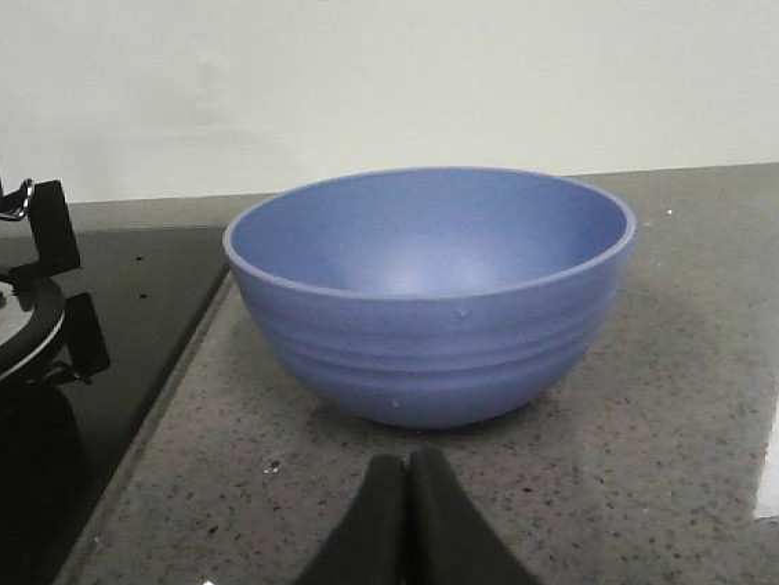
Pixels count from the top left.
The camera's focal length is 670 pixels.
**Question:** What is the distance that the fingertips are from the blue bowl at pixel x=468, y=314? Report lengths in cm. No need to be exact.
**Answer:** 8

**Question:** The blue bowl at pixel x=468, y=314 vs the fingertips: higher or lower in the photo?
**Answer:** higher

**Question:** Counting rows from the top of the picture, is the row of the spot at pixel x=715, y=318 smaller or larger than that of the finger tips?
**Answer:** smaller

